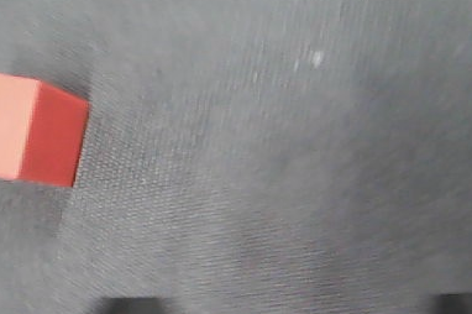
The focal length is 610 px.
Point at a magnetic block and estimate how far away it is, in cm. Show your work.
Location: (11, 127)
Edge pixels: (1, 177), (19, 77)
Size in the image = √((19 - 1)² + (177 - 77)²) = 102 px
Real size ≈ 3.3 cm
Depth = focal length · real size / size in the image = 610 · 3.3 / 102 = 19.7 cm
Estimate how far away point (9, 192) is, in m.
0.24
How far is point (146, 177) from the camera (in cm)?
22.7
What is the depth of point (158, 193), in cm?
22.5
